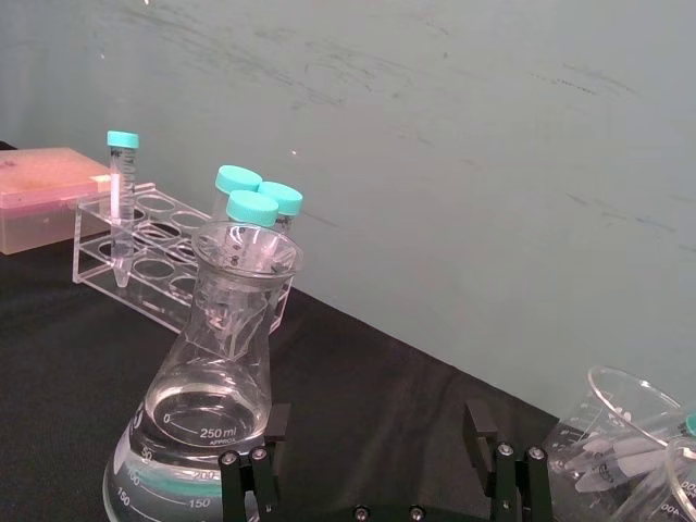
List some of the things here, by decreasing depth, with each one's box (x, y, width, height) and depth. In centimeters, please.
1. pink plastic box: [0, 148, 110, 106], 34.6 cm
2. glass beaker: [544, 366, 136, 156], 27.7 cm

